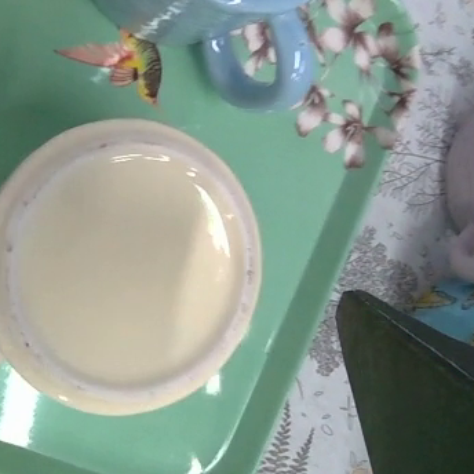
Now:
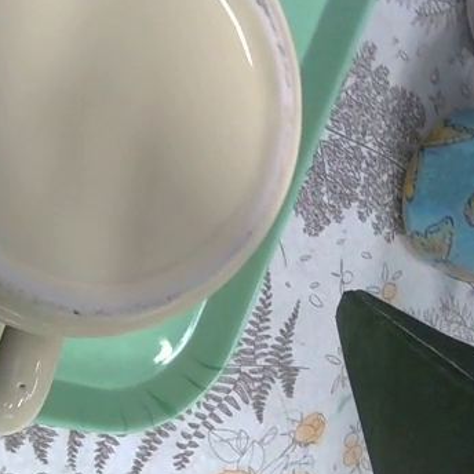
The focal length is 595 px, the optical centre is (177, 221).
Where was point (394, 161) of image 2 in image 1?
hidden
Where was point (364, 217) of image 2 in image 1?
hidden
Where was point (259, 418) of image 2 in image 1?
out of view
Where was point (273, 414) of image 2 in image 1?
out of view
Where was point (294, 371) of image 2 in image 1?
out of view
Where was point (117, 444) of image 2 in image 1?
out of view
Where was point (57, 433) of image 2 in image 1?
out of view
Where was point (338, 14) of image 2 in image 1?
[343, 209]
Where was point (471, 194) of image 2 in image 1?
hidden
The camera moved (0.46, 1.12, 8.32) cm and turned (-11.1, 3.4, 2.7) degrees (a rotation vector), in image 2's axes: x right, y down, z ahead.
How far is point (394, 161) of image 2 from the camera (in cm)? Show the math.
In image 1: hidden, so can't triangulate
Depth by eye ≈ 28.9 cm
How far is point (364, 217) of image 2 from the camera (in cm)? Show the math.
In image 1: hidden, so can't triangulate
Depth by eye ≈ 28.7 cm
